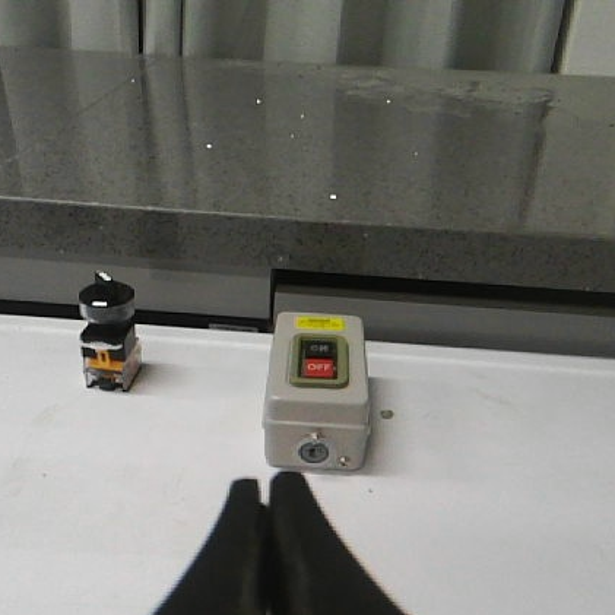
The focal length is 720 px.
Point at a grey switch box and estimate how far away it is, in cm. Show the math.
Pixel: (316, 409)
Endpoints: (266, 391), (367, 391)
Apparent size = 367 - 266 = 101 px
True size ≈ 5.5 cm
Depth = focal length × true size / apparent size = 720 × 5.5 / 101 = 39.2 cm
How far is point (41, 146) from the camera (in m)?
0.624
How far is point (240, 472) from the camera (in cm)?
40.8
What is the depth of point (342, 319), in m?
0.461
